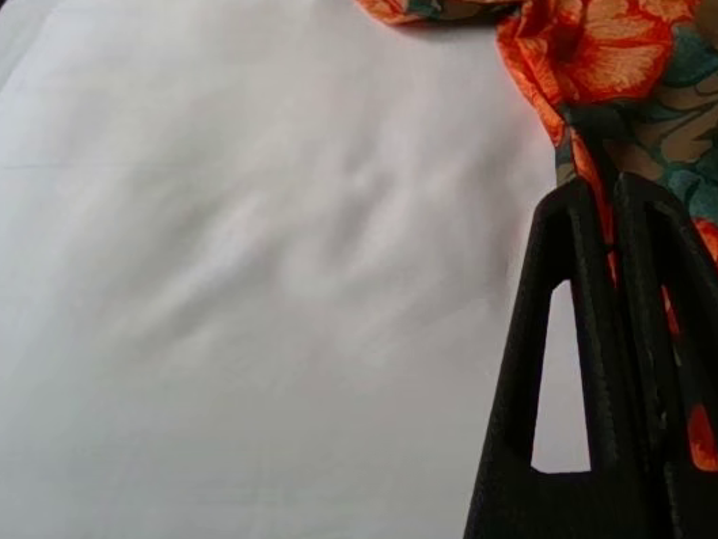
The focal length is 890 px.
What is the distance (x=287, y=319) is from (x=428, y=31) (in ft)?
0.591

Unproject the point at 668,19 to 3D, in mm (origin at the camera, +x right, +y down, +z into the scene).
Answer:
(153, -124, 418)

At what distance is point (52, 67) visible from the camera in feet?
1.444

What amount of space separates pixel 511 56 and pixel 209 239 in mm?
163

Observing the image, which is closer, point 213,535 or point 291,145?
point 213,535

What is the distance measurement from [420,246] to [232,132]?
0.346ft

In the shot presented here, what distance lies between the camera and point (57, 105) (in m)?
0.420

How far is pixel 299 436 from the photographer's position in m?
0.298

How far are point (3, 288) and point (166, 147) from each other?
0.086m

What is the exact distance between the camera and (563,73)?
38.3 cm

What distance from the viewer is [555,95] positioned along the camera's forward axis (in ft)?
1.199

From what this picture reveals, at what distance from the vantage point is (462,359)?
12.13 inches

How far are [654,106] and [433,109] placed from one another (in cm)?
9.8

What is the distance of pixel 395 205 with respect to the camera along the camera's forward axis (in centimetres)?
35.6

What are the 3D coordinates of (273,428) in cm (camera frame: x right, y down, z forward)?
(-2.6, 5.2, 30.1)

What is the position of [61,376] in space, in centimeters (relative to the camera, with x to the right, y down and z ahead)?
(-9.8, 3.6, 32.4)

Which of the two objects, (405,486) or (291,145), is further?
(291,145)

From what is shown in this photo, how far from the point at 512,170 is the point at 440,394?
4.29 inches

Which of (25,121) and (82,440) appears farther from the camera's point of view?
(25,121)

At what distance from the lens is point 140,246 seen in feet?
1.170

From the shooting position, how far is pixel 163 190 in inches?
14.77
